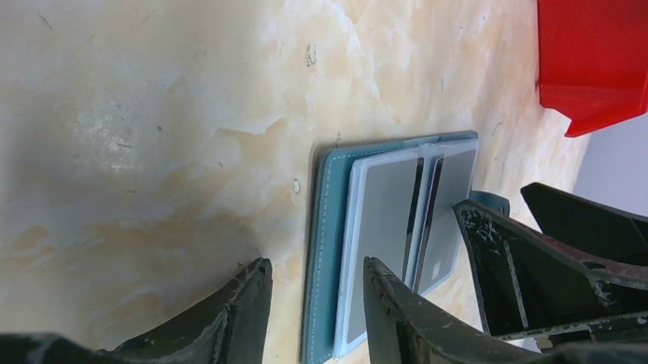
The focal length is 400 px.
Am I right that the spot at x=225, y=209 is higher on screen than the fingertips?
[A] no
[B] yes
B

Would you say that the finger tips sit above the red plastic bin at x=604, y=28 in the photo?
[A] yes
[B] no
B

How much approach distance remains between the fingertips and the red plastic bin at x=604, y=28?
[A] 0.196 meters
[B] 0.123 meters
A

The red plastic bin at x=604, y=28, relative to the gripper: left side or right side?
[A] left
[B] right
B

